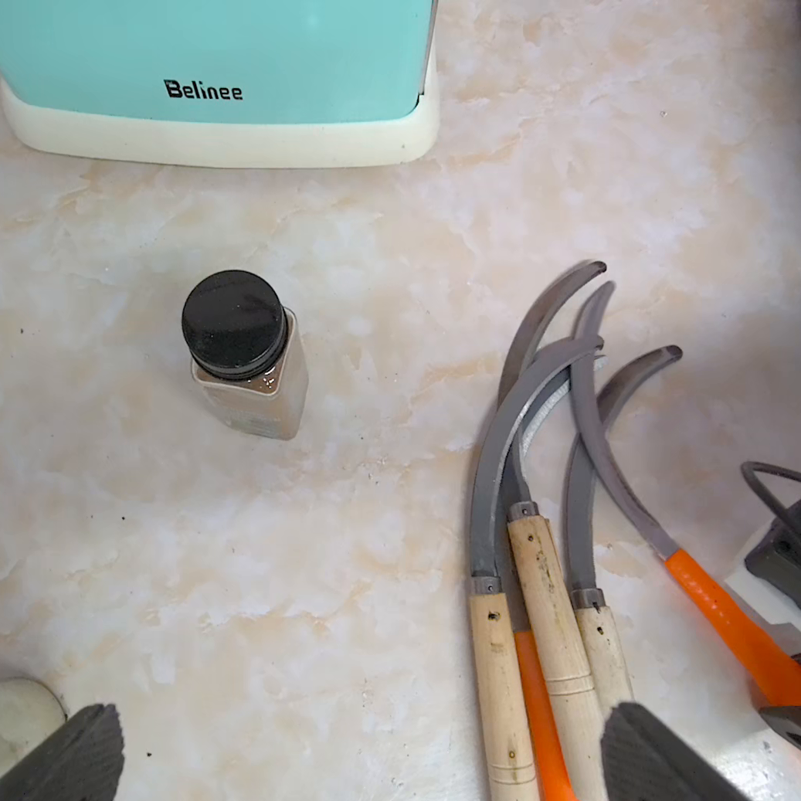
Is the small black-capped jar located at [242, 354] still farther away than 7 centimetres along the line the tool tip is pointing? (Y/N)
Y.
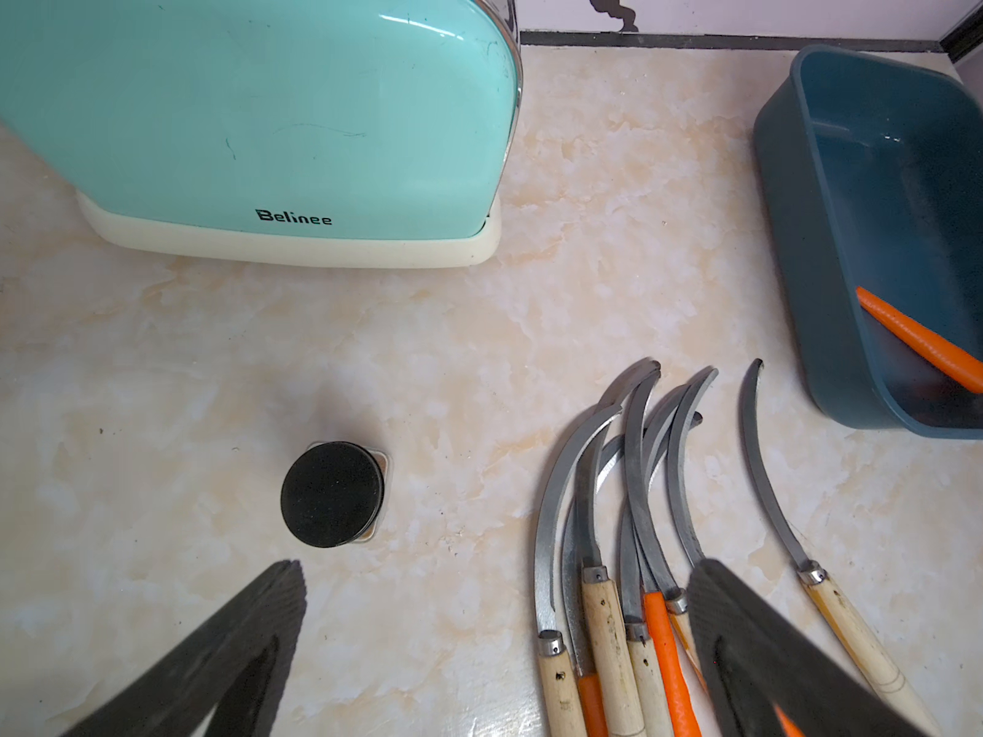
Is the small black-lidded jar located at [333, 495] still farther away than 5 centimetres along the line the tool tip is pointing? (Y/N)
Y.
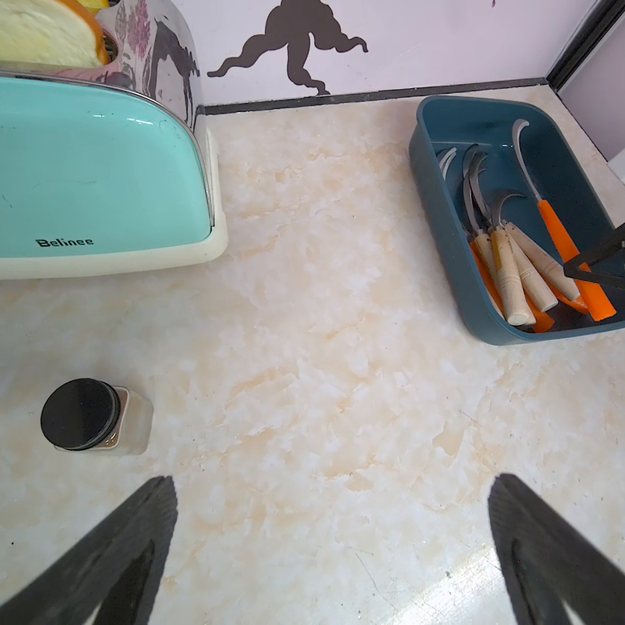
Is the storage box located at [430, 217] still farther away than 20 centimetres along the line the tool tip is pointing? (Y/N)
Y.
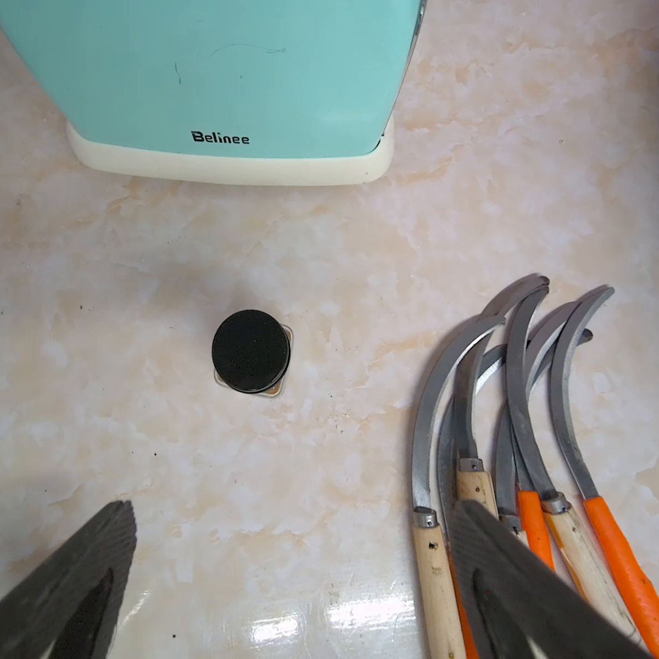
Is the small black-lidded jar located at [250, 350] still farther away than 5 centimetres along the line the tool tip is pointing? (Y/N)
Y.
